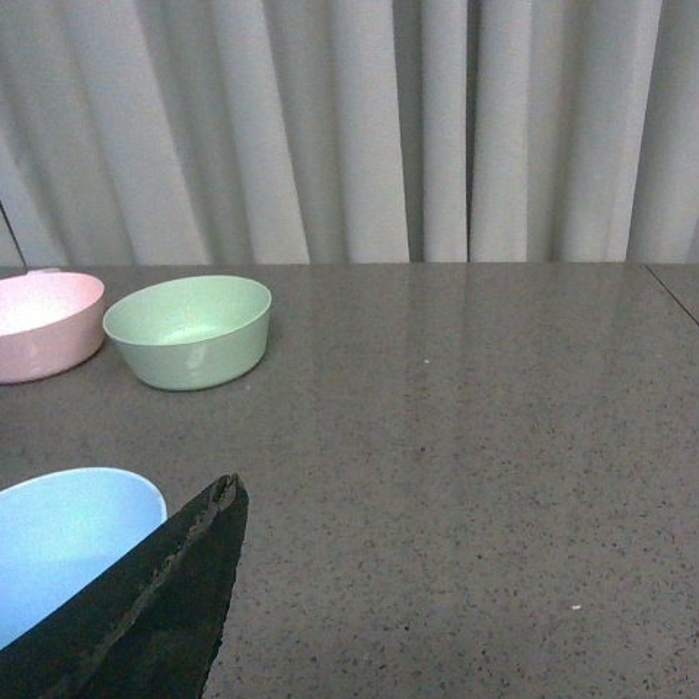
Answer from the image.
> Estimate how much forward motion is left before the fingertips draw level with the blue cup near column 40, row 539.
7.4cm
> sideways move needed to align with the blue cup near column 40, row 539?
Left: 14.8cm
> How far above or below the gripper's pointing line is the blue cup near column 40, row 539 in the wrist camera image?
Down: 9.6cm
